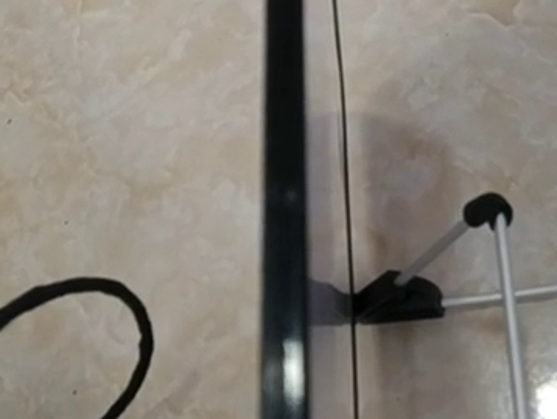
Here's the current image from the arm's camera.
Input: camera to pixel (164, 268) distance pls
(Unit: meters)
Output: Roughly 0.470 m.
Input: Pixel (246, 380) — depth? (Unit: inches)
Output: About 16.7 in.
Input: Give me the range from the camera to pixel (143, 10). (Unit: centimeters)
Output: Looks like 56.5 cm.
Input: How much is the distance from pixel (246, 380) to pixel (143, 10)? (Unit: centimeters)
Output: roughly 28.8 cm
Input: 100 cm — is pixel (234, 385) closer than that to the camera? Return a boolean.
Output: True
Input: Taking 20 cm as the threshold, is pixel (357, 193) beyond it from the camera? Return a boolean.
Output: True
